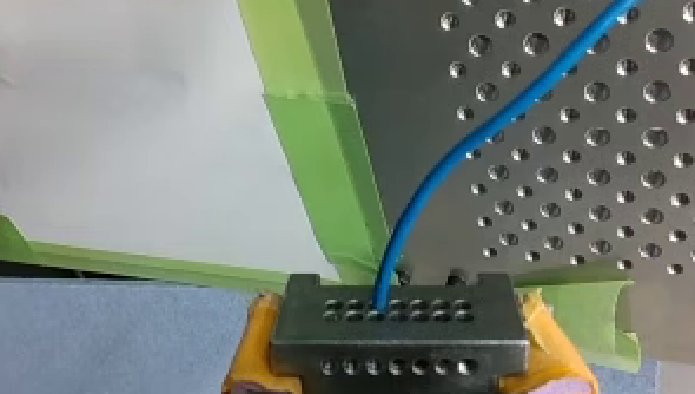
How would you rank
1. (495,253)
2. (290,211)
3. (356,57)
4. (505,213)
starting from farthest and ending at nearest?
(290,211), (495,253), (505,213), (356,57)

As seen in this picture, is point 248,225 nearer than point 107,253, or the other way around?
point 248,225

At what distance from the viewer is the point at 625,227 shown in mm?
297

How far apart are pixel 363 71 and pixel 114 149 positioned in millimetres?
171

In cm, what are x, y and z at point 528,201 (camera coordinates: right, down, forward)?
(7.8, 0.2, 30.2)

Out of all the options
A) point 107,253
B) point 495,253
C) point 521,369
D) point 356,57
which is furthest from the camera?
point 107,253

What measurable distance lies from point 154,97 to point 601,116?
20.7 cm

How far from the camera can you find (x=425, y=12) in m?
0.258

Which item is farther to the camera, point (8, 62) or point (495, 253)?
point (8, 62)

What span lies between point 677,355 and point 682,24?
0.589ft

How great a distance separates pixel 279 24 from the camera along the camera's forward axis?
0.287m

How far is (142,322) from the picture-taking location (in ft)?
1.631

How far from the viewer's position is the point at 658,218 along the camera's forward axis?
28.5cm

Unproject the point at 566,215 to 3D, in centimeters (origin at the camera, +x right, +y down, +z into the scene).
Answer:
(9.4, 0.8, 30.0)

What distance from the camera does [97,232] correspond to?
1.520 ft

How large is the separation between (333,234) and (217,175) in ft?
0.219

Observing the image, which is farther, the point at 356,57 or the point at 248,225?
the point at 248,225

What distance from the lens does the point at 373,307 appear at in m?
0.120

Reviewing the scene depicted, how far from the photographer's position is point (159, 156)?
1.246 ft

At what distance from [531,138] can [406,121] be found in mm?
52

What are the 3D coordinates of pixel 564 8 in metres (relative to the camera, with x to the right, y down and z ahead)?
(0.073, -0.063, 0.237)

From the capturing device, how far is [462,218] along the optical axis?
1.062 ft

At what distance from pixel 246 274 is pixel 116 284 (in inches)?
4.33
